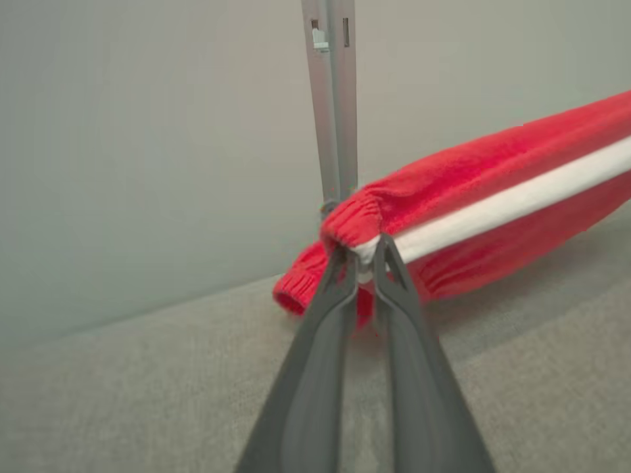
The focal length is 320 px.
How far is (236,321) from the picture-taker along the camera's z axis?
0.789 feet

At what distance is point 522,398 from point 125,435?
0.204 m

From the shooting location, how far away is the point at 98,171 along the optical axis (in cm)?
39.9

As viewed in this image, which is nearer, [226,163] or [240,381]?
[240,381]

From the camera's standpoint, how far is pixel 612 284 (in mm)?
211

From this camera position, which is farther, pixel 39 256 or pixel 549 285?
pixel 39 256

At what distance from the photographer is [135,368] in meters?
0.213

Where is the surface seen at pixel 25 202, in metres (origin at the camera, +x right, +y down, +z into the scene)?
(-0.332, -0.040, 0.395)

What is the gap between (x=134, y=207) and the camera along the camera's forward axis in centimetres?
43.0

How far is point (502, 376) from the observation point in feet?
0.545

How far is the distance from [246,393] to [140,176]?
32.9 cm

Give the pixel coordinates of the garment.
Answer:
(526, 171)

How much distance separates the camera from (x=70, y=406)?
19.3 centimetres

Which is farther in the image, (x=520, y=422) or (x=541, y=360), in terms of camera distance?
(x=541, y=360)

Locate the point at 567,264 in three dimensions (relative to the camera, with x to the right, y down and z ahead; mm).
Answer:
(203, 23, 235)

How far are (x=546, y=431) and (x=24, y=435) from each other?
267 mm

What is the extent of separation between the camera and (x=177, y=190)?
0.433 m

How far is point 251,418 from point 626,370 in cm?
20.6
